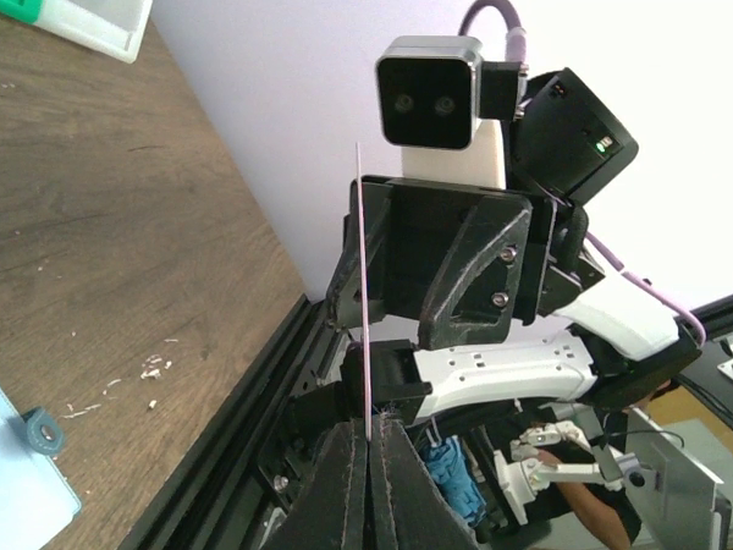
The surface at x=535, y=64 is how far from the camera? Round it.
67 centimeters
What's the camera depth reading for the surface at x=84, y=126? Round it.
43 centimeters
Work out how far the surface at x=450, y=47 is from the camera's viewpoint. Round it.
19 centimeters
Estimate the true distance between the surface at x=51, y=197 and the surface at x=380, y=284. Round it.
28 centimeters
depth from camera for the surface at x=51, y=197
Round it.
36 centimeters
